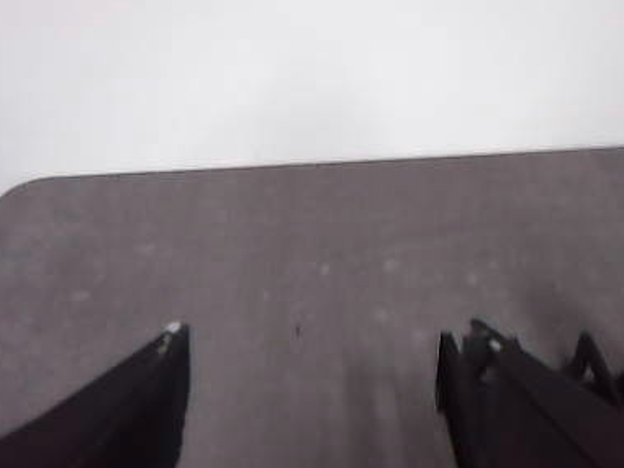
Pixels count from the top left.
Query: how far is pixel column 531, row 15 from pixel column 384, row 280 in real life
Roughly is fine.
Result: 34 cm
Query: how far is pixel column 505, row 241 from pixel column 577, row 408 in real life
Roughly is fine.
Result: 69 cm
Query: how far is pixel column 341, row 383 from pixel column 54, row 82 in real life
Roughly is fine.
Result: 47 cm
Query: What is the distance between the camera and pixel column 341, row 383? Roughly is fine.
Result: 63 cm
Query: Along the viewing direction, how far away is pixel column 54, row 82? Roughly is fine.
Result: 82 cm
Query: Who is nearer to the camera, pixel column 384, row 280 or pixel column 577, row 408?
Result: Pixel column 577, row 408
